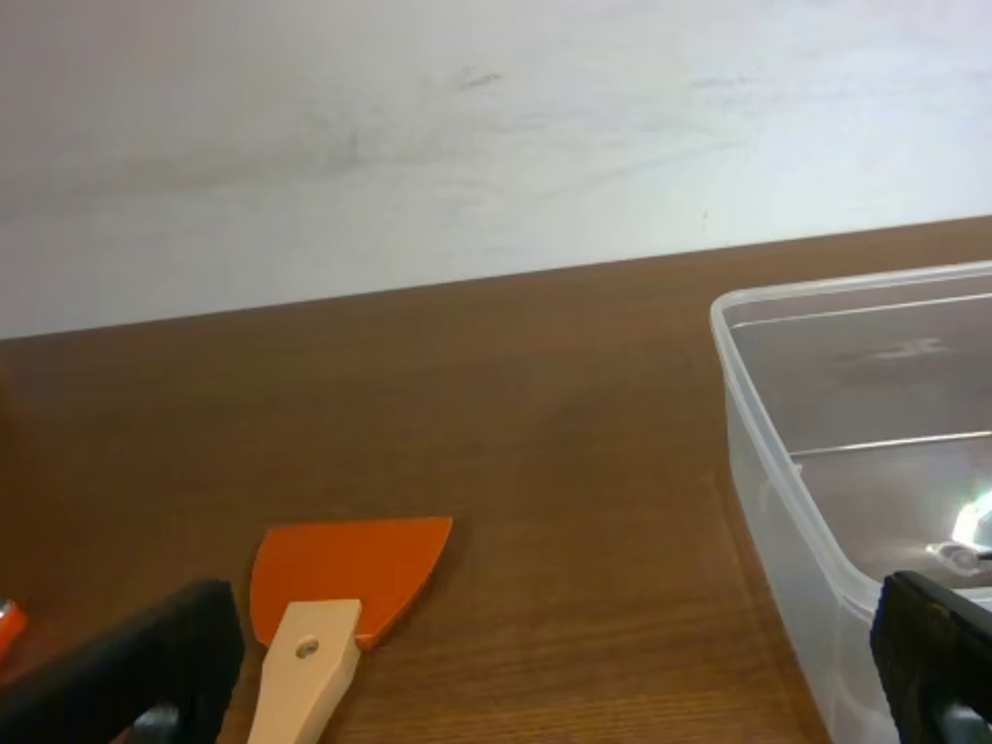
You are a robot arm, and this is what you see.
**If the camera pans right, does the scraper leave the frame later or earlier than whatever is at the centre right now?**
Earlier

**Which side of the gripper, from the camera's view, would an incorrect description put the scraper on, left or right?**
Right

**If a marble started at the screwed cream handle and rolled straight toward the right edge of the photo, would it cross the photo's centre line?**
Yes

